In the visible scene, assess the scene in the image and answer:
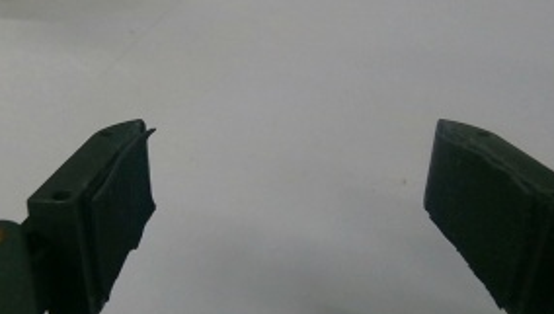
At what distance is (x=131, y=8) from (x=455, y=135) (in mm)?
271

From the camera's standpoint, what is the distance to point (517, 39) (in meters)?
0.212

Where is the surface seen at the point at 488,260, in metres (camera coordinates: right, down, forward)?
(0.039, 0.019, 0.081)

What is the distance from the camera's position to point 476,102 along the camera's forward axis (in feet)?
0.605

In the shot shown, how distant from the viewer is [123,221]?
0.083 meters

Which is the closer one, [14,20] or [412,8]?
[412,8]

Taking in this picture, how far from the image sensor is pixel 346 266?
0.460 feet

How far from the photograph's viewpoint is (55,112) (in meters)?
0.220

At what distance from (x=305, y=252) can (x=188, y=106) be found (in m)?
0.101

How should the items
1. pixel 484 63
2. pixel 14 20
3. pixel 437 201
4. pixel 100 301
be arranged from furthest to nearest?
pixel 14 20 → pixel 484 63 → pixel 437 201 → pixel 100 301

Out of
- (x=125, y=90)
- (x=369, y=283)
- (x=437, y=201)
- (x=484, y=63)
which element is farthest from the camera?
(x=125, y=90)

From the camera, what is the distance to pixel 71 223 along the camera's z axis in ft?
0.219

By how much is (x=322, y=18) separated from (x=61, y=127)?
15.8 cm

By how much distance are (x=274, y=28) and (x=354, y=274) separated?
16.1cm

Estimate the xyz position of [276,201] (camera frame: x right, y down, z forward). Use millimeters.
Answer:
(-1, 17, 161)

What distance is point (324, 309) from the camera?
131 mm

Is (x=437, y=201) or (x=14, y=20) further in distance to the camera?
(x=14, y=20)

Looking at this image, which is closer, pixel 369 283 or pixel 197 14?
pixel 369 283

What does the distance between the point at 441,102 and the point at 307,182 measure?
0.072 meters

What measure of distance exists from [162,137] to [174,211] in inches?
1.78

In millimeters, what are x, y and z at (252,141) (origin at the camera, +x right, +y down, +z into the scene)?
(-11, -7, 185)

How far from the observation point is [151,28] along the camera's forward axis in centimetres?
27.0

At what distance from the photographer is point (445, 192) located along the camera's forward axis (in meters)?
0.093
